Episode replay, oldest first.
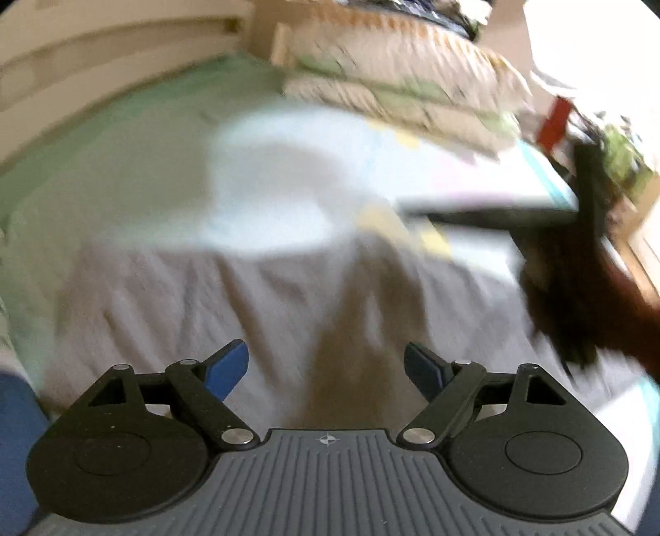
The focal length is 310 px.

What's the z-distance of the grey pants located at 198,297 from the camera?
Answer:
about 23.4 cm
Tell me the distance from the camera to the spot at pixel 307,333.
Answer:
about 23.6 cm
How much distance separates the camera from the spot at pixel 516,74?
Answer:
about 55.1 cm
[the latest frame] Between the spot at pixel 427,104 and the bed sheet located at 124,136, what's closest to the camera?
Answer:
the bed sheet located at 124,136
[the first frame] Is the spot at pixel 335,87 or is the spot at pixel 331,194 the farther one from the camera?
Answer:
the spot at pixel 335,87
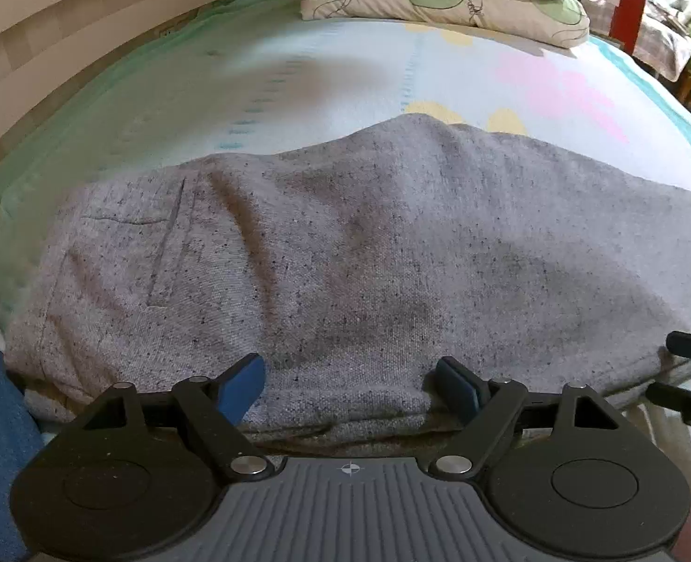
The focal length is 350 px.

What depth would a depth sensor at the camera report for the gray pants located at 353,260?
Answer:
about 17.1 cm
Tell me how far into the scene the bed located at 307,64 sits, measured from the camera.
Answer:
about 39.5 cm
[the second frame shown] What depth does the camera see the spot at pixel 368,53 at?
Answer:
about 42.1 cm
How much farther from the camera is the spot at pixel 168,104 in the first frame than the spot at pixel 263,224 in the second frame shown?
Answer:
35.9 cm
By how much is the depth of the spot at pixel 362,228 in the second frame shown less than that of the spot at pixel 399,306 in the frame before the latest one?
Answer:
9.0 cm
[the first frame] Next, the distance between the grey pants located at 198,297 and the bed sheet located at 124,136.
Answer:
about 40.9 cm
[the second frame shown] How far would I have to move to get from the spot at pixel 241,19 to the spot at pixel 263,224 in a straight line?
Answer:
about 75.2 cm
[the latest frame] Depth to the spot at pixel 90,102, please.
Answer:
about 39.6 cm
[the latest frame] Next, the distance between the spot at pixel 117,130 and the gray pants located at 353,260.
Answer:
about 35.5 cm
